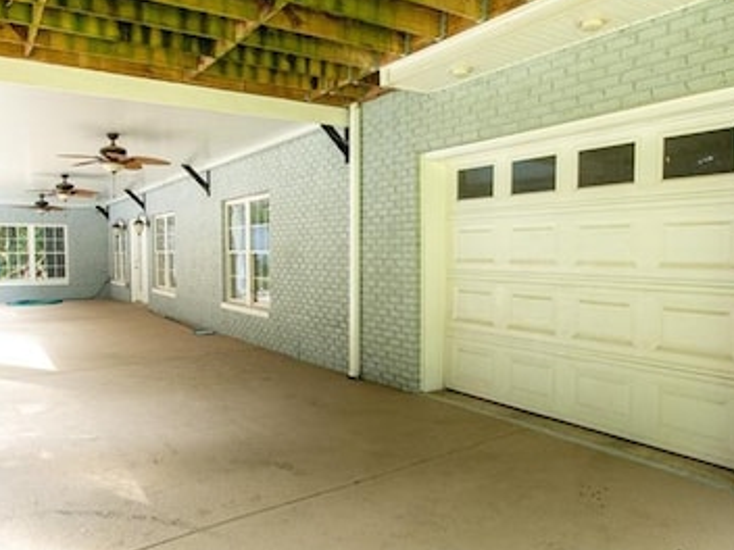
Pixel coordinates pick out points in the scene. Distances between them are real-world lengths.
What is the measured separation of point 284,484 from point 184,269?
7.70 m

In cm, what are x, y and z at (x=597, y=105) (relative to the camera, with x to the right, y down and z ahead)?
(145, -107, 370)

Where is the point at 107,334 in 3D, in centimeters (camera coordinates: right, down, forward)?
(-401, 92, 898)

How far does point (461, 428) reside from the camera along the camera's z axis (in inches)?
165

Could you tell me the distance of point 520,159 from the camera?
457cm

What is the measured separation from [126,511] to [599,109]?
3.55 m

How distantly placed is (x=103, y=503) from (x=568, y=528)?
2.30 m

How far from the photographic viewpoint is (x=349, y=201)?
19.5 ft

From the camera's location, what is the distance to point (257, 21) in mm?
3622

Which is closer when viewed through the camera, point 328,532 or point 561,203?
point 328,532

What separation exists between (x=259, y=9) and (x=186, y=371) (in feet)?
13.0

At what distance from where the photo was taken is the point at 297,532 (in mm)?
2651

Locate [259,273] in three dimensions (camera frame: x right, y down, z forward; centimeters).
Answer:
(-150, -1, 811)

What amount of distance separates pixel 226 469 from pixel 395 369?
2297mm

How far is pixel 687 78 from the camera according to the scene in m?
3.23

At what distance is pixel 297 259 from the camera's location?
688 centimetres

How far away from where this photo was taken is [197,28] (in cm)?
380

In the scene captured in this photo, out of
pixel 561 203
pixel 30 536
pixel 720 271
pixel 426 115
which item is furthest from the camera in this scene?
pixel 426 115

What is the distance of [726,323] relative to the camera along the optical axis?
331 centimetres

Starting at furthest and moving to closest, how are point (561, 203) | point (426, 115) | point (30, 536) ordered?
point (426, 115) > point (561, 203) > point (30, 536)

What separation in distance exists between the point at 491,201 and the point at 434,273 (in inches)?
32.1

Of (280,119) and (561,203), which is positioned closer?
(561,203)

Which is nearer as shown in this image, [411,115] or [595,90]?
[595,90]
